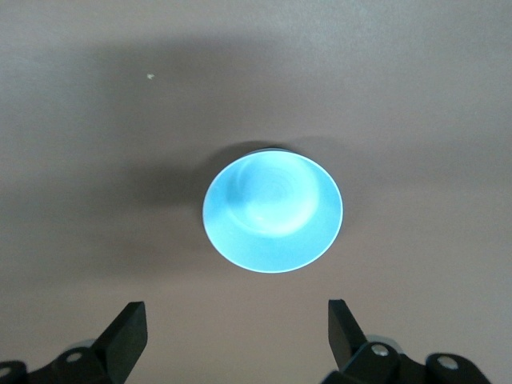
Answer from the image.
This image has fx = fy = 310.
[INFO] TCP to the blue bowl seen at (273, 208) along tool axis: 14.5 centimeters
[INFO] hand lateral shift for the blue bowl: right: 2.7 centimeters
